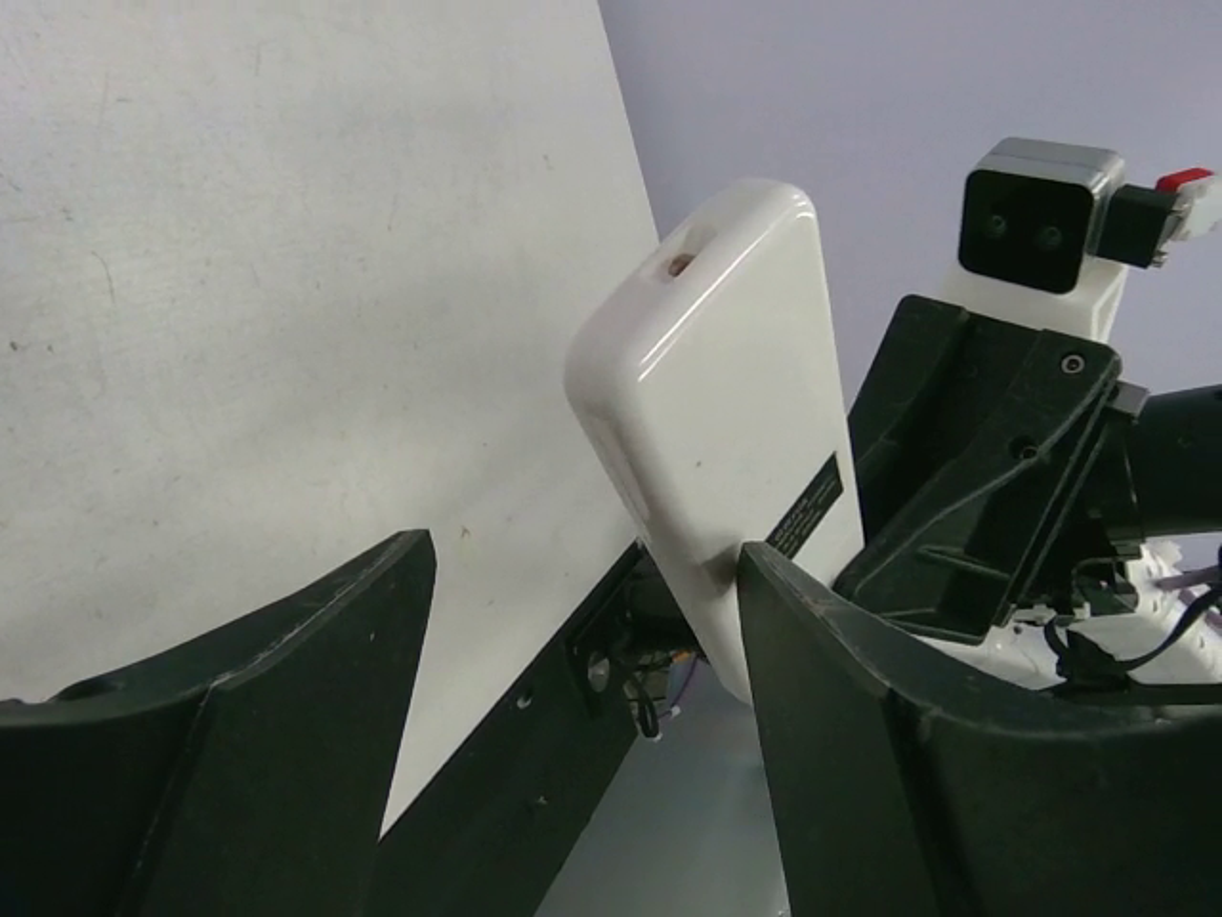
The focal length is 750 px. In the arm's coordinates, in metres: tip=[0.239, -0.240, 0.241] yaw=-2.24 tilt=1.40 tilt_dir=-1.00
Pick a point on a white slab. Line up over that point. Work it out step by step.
White slab: at (312, 237)
Going straight down, the gripper lands at: (581, 553)
Error right in the image ≈ 0.083 m (as if seen from straight overhead; perspective puts the point's pixel left of the landing spot)
Error up in the image ≈ 0.198 m
Image right, in the arm's axes = (cos(yaw), sin(yaw)) = (cos(-2.24), sin(-2.24)) = (-0.620, -0.784)
Image up, in the arm's axes = (-sin(yaw), cos(yaw)) = (0.784, -0.620)
Move = error right × image right + error up × image up = 0.083 × (-0.620, -0.784) + 0.198 × (0.784, -0.620) = (0.104, -0.188) m
Goal = tip + move = (0.239, -0.240) + (0.104, -0.188) = (0.343, -0.428) m
Length of the move = √(0.104² + (-0.188)²) = 0.215 m
Lined up before the move (within 0.02 m)? 0.215 ≥ 0.02, so no
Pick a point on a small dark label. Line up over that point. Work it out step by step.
Small dark label: at (821, 495)
Going straight down, the gripper lands at: (581, 553)
Error right in the image ≈ 0.041 m
Error up in the image ≈ 0.017 m
Image right, in the arm's axes = (cos(yaw), sin(yaw)) = (cos(-2.24), sin(-2.24)) = (-0.620, -0.784)
Image up, in the arm's axes = (-sin(yaw), cos(yaw)) = (0.784, -0.620)
Move = error right × image right + error up × image up = 0.041 × (-0.620, -0.784) + 0.017 × (0.784, -0.620) = (-0.012, -0.043) m
Goal = tip + move = (0.239, -0.240) + (-0.012, -0.043) = (0.227, -0.283) m
Length of the move = √((-0.012)² + (-0.043)²) = 0.045 m
Lined up before the move (within 0.02 m)? 0.045 ≥ 0.02, so no
